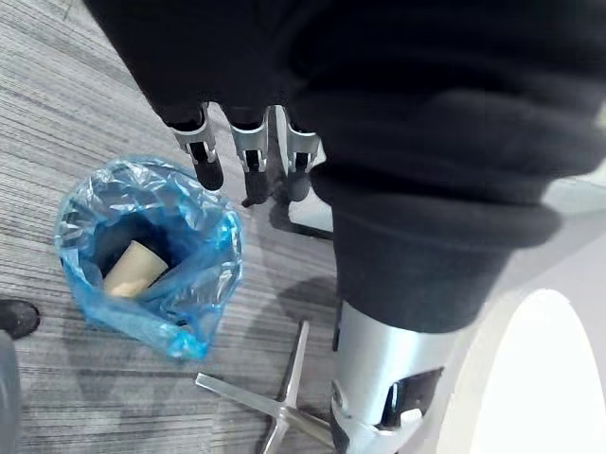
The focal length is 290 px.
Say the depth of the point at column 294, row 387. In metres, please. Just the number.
0.734
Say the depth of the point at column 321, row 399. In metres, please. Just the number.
0.816
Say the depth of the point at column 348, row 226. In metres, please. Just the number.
0.067
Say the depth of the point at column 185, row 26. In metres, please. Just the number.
0.064
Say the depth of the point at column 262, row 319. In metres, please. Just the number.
0.742
